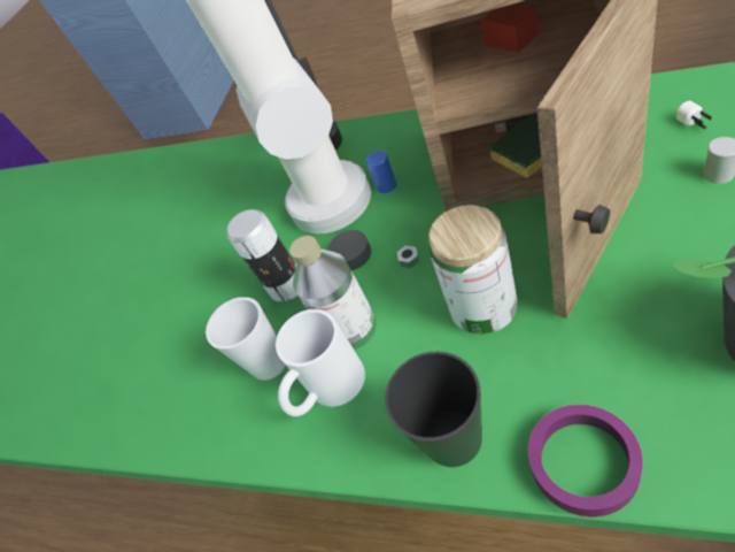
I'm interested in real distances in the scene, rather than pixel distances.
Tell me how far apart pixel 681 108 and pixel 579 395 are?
42.6cm

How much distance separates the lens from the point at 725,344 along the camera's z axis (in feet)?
1.803

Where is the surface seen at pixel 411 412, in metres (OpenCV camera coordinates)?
(0.044, 0.136, 0.558)

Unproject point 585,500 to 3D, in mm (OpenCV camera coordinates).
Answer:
(189, 195, 483)

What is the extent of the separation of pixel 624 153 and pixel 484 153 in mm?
232

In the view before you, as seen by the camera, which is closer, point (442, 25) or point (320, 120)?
point (320, 120)

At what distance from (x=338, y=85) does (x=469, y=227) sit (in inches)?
84.55

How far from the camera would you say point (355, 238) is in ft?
2.522

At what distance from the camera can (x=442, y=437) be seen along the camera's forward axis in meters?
0.474

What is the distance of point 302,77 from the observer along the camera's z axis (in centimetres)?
68.7

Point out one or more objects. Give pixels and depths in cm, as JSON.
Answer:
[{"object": "bottle", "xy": [332, 290], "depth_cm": 59.9}, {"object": "block", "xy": [510, 28], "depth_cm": 67.6}, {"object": "cylinder", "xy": [351, 247], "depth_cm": 76.0}]

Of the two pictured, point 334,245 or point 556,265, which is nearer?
point 556,265

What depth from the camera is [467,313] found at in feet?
1.995

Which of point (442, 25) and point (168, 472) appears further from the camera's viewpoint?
point (442, 25)

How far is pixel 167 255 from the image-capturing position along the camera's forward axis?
906mm

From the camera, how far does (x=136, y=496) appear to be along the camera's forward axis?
1543 millimetres

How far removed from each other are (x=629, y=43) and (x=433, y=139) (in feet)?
0.785

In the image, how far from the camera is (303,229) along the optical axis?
832mm
